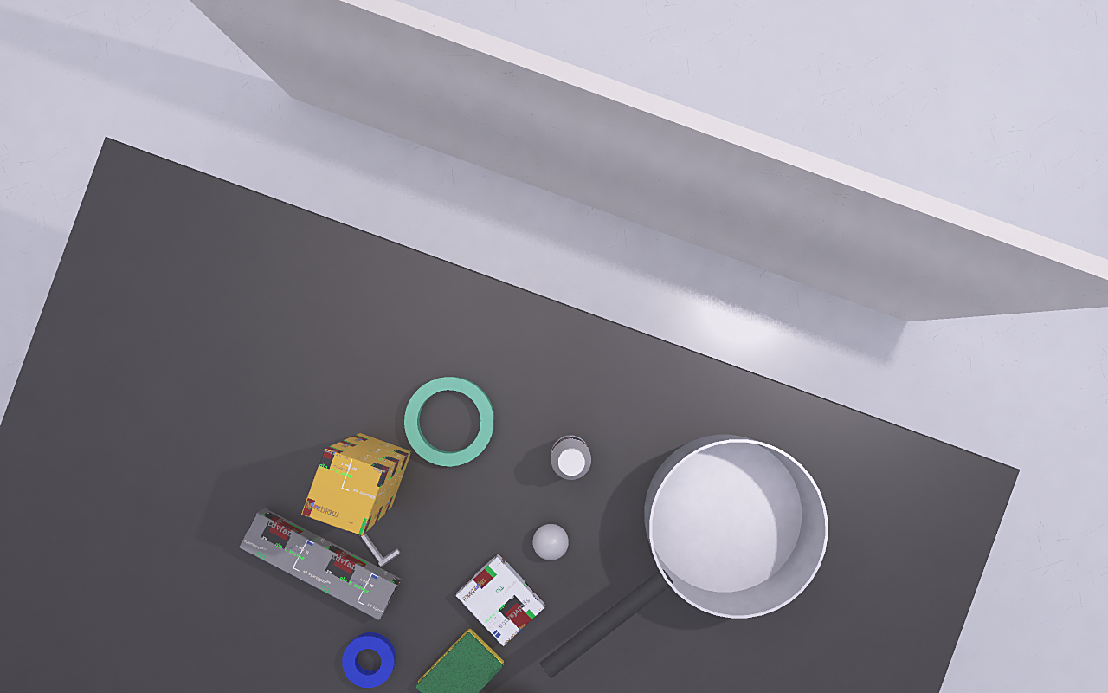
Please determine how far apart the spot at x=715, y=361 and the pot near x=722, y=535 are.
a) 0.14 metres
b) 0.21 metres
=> b
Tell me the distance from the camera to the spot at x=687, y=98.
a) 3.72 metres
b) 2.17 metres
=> b
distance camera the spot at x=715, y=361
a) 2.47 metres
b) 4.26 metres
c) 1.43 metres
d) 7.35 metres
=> c
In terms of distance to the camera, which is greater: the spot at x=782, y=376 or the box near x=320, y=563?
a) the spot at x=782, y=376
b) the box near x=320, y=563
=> a
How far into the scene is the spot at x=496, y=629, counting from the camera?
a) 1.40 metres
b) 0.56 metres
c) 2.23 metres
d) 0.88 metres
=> a
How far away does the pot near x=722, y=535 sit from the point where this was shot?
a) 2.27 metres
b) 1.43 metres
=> b
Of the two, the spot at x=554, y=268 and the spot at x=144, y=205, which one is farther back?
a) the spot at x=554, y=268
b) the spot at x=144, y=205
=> a
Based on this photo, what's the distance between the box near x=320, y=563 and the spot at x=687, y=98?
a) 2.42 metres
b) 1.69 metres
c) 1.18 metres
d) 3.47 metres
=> c
